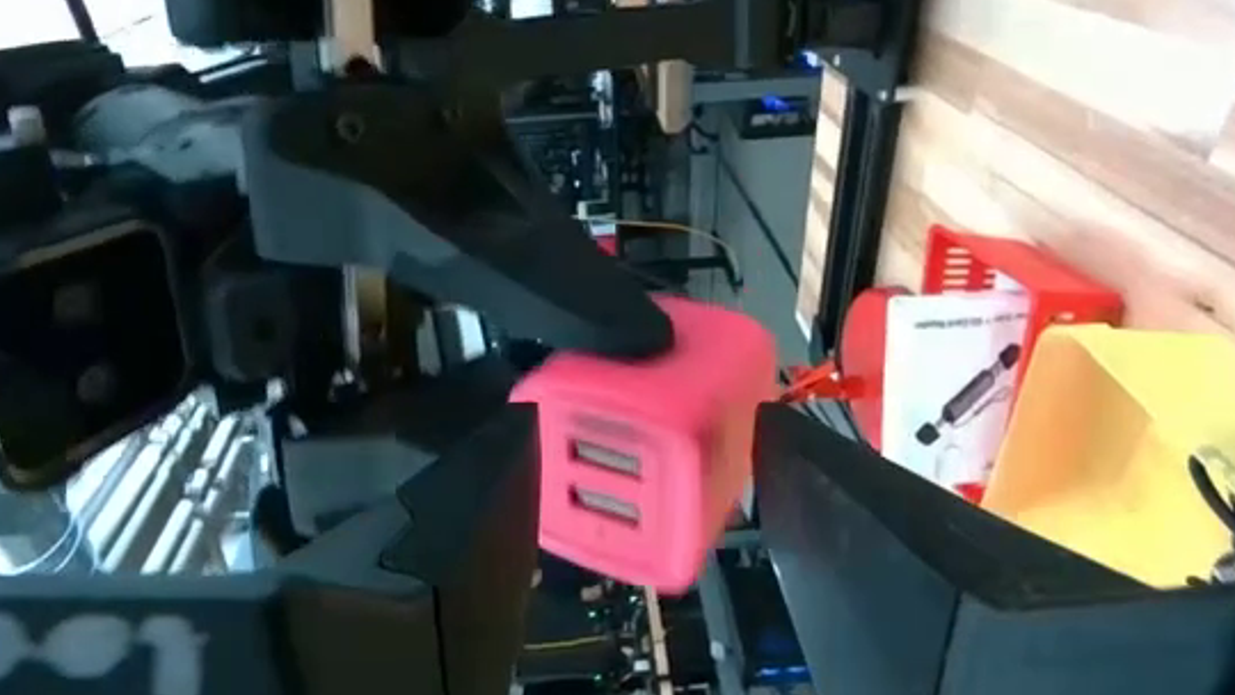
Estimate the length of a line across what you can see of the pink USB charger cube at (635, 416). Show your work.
Real size ≈ 4.8 cm
Edges: (584, 565), (678, 297)
Size in the image = √((678 − 584)² + (565 − 297)²) = 284 px
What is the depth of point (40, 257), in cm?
13.1
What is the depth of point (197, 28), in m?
0.136
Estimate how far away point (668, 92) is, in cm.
201.3
